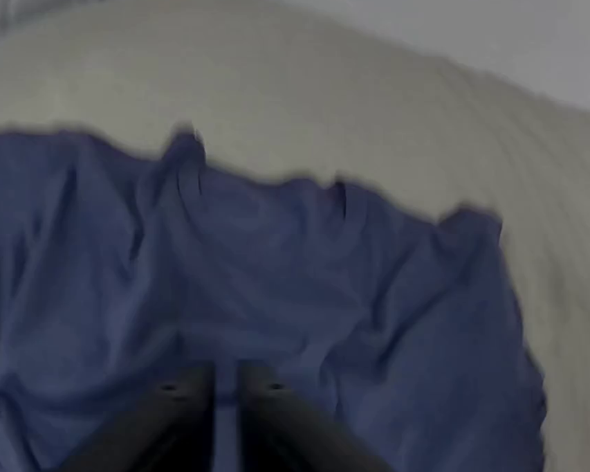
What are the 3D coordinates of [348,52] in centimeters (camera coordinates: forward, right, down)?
(60.9, 9.7, -30.1)

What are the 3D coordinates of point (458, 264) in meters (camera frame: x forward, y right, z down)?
(0.282, 0.123, 0.023)

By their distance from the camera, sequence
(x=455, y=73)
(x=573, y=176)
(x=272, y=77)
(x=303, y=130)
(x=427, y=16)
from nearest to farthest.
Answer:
(x=303, y=130)
(x=272, y=77)
(x=573, y=176)
(x=455, y=73)
(x=427, y=16)

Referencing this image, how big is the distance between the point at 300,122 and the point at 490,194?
0.720ft

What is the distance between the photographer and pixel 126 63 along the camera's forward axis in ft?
1.306

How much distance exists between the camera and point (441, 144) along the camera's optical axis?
44.5 cm

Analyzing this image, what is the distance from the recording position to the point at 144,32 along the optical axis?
476mm

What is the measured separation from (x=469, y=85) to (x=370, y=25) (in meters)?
0.334

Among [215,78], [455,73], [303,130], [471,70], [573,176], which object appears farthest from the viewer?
[471,70]

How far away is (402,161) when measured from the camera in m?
0.391

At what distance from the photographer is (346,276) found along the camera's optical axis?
25.4cm

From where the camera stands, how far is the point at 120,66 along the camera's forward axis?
0.389 meters

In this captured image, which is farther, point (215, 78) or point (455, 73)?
point (455, 73)

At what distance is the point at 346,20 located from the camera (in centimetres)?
86.2

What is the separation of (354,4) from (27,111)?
91.9cm

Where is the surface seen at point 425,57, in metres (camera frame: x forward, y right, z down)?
(0.746, 0.286, -0.361)

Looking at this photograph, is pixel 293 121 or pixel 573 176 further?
pixel 573 176

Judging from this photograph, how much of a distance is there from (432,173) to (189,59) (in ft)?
1.032

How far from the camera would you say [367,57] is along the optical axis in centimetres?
62.1

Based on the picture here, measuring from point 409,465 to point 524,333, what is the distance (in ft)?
0.522

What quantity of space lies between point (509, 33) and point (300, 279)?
1082mm

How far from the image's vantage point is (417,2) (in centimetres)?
90.8

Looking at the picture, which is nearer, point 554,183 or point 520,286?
point 520,286
